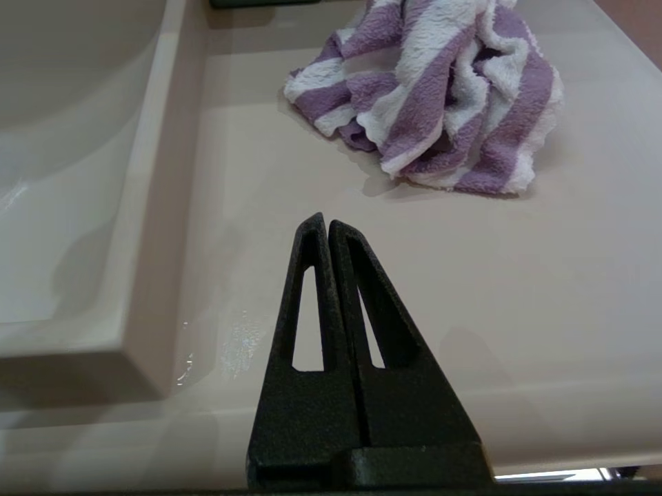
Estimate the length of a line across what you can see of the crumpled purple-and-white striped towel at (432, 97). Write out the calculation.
Actual size ~ 17.1 cm
Endpoints: (285, 97), (561, 97)
Apparent size = 561 - 285 = 276 px
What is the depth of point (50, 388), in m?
0.201
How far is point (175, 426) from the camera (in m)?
0.205
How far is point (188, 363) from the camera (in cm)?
22.3
